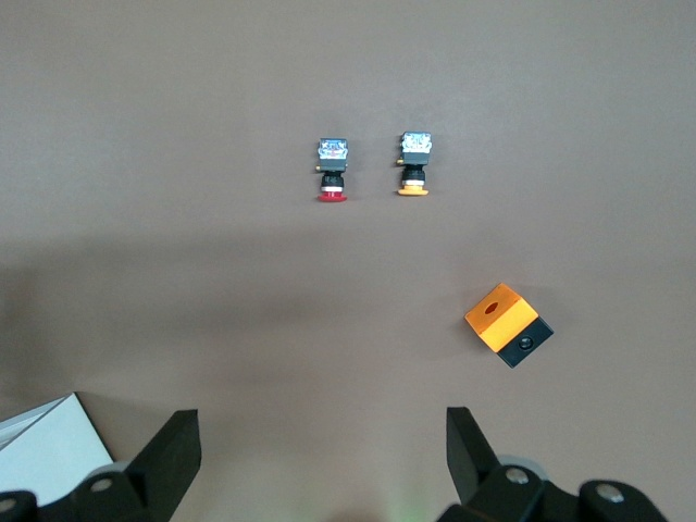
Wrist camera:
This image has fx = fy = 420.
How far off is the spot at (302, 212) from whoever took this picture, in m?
0.569 m, roughly.
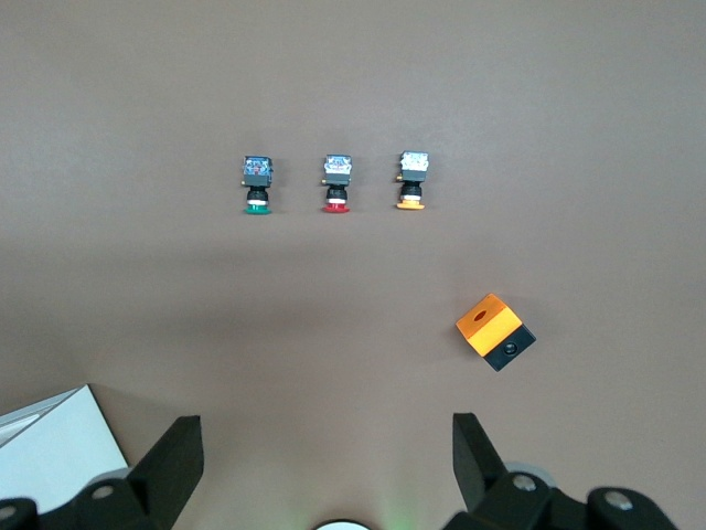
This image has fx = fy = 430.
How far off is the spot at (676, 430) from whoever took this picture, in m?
0.684 m, roughly.
